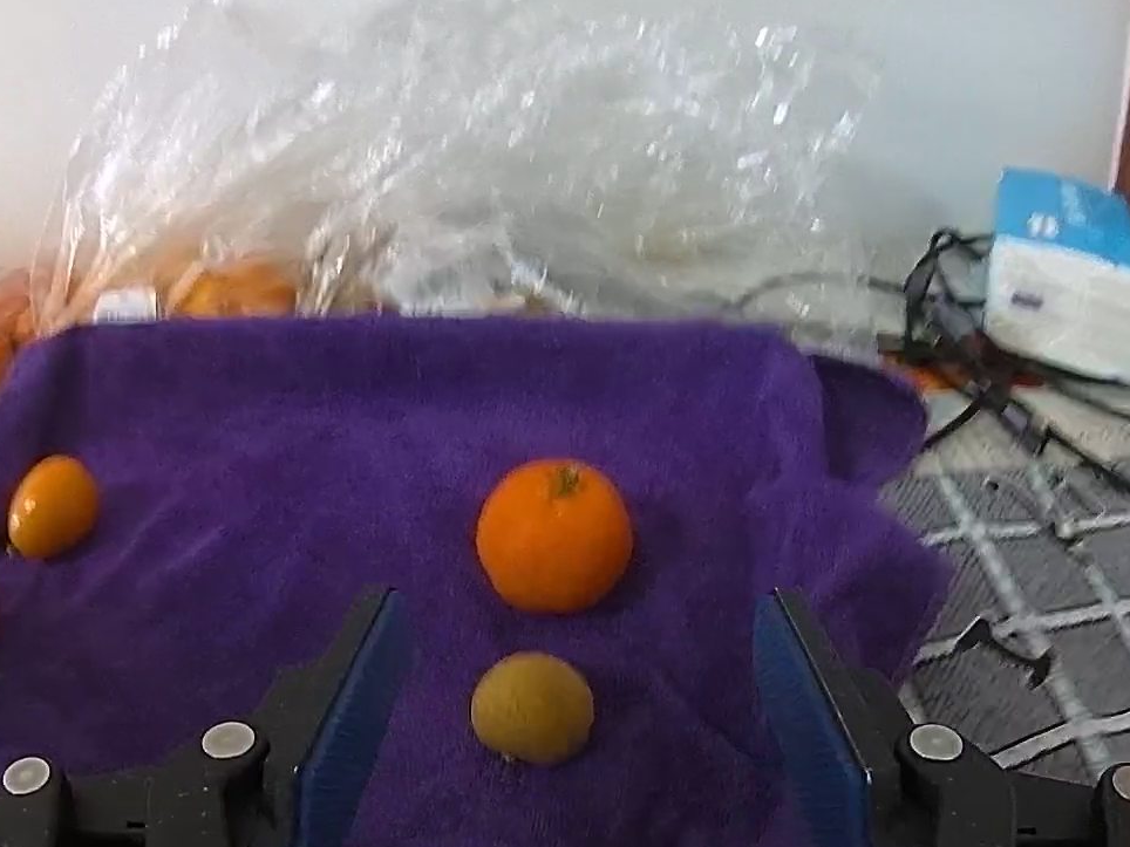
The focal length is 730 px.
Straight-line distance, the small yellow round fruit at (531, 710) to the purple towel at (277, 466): 150 millimetres.
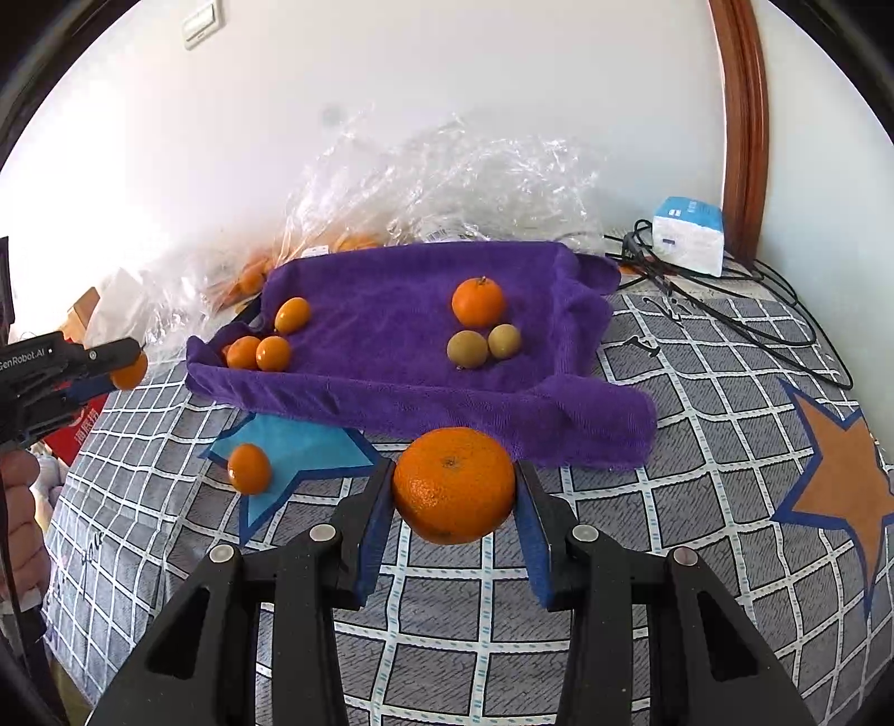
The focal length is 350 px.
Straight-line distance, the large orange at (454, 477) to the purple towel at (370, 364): 180 millimetres.
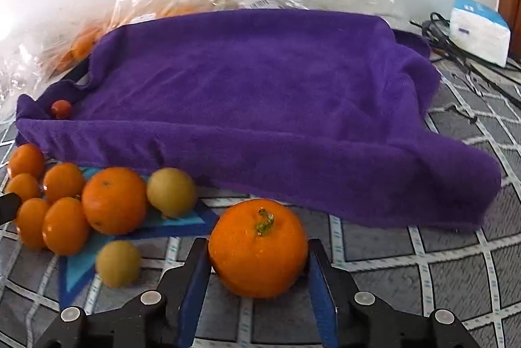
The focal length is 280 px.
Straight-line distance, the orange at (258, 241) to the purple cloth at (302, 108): 120 millimetres.
